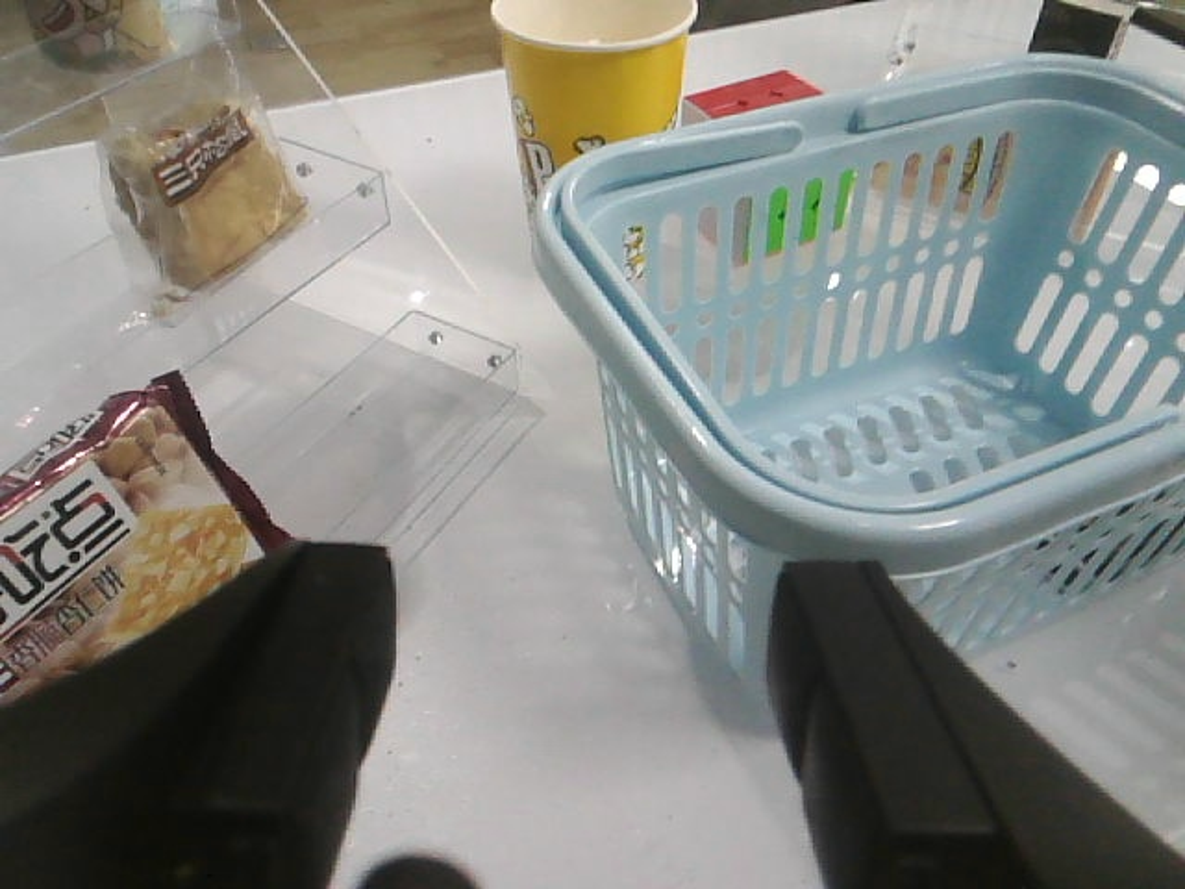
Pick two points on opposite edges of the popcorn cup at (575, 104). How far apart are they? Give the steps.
True span ≈ 9.9 cm
Edge pixels: (511, 104), (678, 104)
Span in pixels = 678 - 511 = 167 px
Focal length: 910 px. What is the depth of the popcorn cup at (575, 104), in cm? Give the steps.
Distance from the camera = focal length × true span / span in pixels = 910 × 9.9 / 167 = 53.9 cm
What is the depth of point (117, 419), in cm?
36.0
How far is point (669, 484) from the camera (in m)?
0.365
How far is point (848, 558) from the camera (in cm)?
24.4
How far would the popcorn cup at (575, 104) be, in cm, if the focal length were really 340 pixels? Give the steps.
Distance from the camera = focal length × true span / span in pixels = 340 × 9.9 / 167 = 20.2 cm
